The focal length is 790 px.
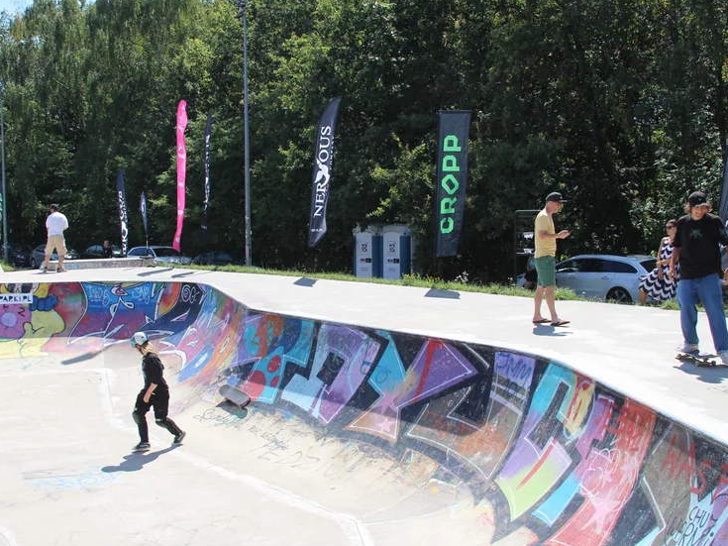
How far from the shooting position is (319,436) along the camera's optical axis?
10.0 meters

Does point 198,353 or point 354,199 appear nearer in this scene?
point 198,353

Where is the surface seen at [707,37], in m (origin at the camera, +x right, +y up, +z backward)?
(9.17, 6.28, -21.77)

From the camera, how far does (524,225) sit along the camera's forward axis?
18472mm

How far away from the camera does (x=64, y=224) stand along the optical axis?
19.5 meters

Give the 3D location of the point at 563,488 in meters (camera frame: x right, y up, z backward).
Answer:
(1.59, -1.72, -6.31)

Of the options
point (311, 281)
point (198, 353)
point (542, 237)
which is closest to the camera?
point (542, 237)

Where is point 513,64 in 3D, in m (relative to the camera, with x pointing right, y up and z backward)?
(4.66, 6.49, -25.18)

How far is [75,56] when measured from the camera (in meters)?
41.5

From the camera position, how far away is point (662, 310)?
1162 cm

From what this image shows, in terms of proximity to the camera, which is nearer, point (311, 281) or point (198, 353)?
point (198, 353)

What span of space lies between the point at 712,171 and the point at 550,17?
6.95 meters

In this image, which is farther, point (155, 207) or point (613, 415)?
point (155, 207)

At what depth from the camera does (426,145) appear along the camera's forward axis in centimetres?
2678

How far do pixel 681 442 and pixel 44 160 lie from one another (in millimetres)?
45009

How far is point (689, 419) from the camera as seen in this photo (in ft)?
16.9

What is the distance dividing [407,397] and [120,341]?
9.46 m

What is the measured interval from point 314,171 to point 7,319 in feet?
26.6

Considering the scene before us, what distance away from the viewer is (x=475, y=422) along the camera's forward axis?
8.25 meters

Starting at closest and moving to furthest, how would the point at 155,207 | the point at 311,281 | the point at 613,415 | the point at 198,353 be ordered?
1. the point at 613,415
2. the point at 198,353
3. the point at 311,281
4. the point at 155,207

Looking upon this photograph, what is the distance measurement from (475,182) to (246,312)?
1240cm

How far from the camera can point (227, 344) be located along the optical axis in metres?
13.9

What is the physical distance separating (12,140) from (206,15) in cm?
1301
